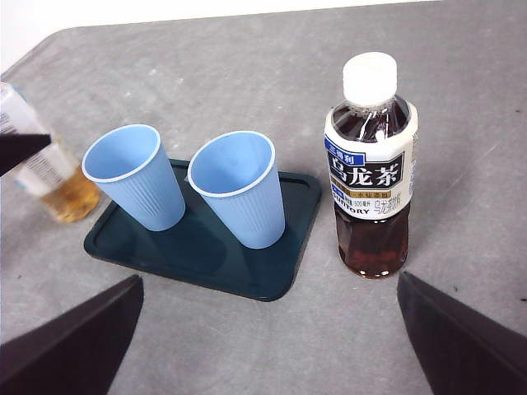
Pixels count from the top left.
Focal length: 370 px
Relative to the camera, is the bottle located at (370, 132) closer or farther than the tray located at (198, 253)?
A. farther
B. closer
B. closer
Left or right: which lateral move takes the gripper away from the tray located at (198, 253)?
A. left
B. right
B. right
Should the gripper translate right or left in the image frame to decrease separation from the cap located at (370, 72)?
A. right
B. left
A. right
